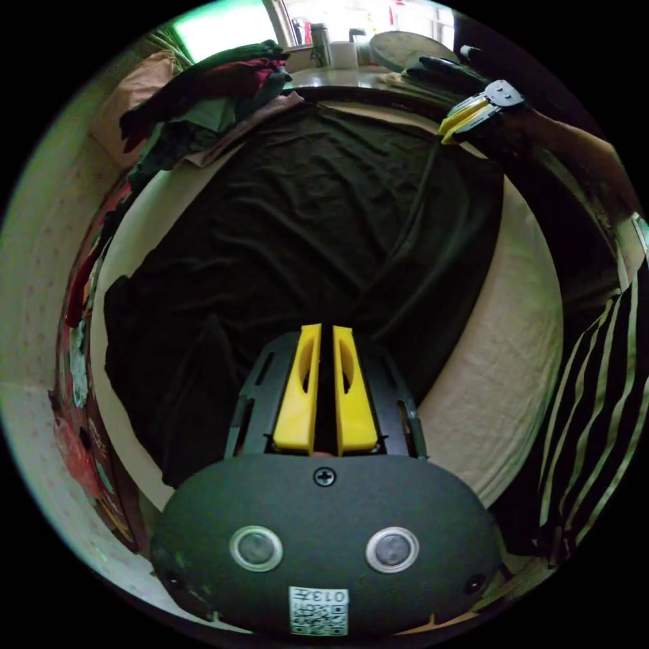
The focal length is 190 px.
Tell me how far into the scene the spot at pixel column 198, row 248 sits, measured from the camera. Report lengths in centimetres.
Around 23.3 centimeters.
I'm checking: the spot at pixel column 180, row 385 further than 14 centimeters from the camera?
Yep.
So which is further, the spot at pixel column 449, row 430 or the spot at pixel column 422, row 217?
The spot at pixel column 422, row 217 is farther.
